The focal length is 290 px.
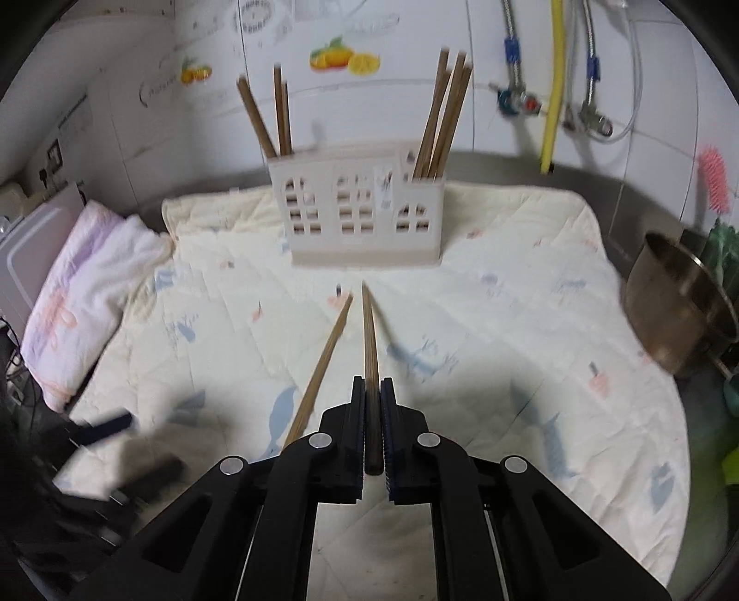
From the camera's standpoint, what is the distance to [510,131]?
1.085 ft

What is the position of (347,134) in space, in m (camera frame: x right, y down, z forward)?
(-0.032, -0.268, 0.364)

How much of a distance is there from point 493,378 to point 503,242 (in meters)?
0.24

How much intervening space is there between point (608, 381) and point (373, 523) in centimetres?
23.3

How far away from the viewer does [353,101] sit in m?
0.33

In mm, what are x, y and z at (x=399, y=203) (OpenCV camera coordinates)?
(33, -118, 287)

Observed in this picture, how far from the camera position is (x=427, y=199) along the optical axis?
28.3 centimetres

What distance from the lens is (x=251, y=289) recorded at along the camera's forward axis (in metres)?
0.34

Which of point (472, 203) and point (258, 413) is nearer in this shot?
point (258, 413)

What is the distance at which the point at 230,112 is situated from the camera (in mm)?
329

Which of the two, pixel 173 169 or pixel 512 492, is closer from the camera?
pixel 512 492

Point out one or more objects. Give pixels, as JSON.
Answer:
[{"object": "brown wooden chopstick", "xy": [370, 341]}]

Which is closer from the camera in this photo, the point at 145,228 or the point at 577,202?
the point at 577,202

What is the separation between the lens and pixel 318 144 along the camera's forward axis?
37.6cm

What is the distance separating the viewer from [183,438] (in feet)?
0.63

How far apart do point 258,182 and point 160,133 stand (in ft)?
0.81

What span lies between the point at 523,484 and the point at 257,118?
1.111 ft

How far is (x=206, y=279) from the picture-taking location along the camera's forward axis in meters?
0.36
